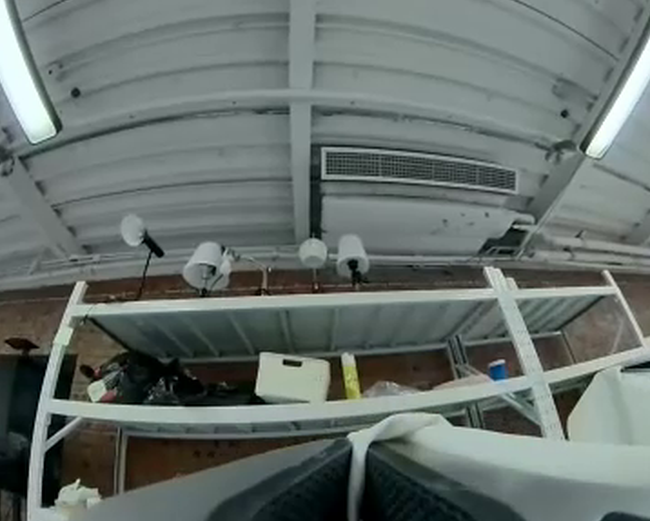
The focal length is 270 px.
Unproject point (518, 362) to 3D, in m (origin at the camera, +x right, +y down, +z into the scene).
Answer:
(1.287, 0.644, 1.476)

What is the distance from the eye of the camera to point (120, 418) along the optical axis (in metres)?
0.72

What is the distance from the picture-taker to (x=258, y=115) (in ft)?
4.86

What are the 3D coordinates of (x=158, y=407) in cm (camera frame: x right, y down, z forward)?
(-56.0, 46.0, 75.4)

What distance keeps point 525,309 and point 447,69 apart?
54.17 inches

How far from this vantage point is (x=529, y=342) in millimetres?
932

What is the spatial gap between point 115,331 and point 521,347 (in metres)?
1.84

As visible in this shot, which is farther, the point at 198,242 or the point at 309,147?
the point at 198,242

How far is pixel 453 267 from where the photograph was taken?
6.714ft

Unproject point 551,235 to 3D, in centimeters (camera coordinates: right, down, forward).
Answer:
(175.1, -26.4, 176.4)

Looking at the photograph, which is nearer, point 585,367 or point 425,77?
point 585,367

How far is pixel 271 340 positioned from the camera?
4.361 feet

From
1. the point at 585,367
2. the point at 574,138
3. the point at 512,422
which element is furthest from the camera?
the point at 574,138

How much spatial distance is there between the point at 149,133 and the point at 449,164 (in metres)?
1.75

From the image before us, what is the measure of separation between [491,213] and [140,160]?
2274 millimetres

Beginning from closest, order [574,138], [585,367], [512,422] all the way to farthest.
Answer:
[585,367], [512,422], [574,138]

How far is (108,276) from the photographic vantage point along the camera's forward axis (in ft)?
6.04

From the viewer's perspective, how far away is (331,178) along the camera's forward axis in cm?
146.6

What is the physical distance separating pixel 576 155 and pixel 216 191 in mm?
2512

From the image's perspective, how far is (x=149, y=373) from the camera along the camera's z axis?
98.7cm

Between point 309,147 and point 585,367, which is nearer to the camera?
point 585,367

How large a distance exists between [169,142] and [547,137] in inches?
87.38

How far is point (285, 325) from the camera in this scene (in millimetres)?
1174
